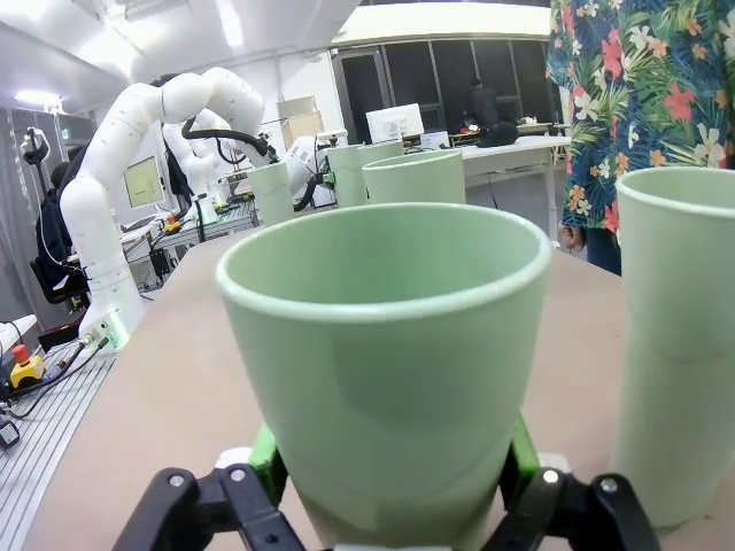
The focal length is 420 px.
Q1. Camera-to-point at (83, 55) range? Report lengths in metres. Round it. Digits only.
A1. 3.2

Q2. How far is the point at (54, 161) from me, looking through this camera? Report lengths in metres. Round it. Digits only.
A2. 4.2

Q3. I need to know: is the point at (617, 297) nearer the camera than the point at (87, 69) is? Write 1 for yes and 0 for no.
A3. 1

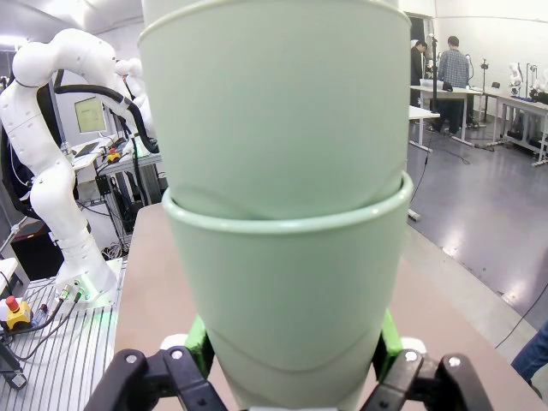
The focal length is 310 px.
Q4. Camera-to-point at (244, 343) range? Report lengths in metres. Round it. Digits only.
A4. 0.1

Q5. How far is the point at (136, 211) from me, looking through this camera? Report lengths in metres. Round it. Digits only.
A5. 2.5

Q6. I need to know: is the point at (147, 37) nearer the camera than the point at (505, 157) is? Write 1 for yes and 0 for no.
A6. 1

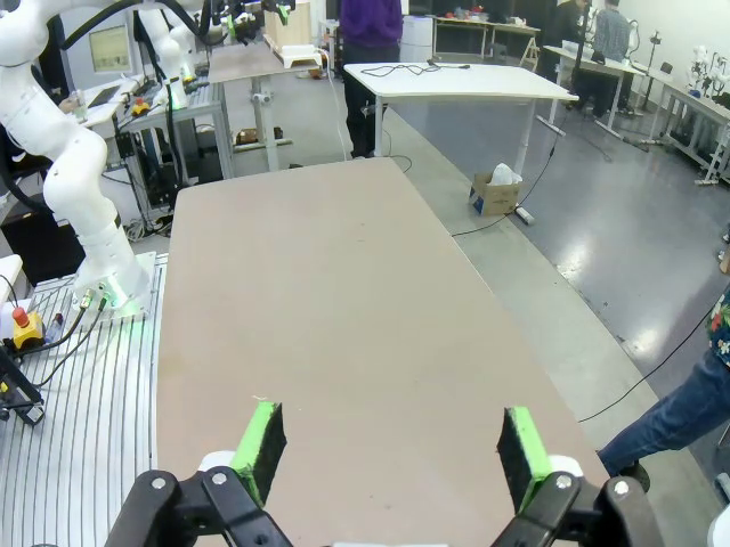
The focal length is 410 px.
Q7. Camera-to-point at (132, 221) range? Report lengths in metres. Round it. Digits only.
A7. 2.3

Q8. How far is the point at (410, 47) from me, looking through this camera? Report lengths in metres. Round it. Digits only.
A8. 4.3

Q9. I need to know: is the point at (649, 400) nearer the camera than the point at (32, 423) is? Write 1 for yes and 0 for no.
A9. 0

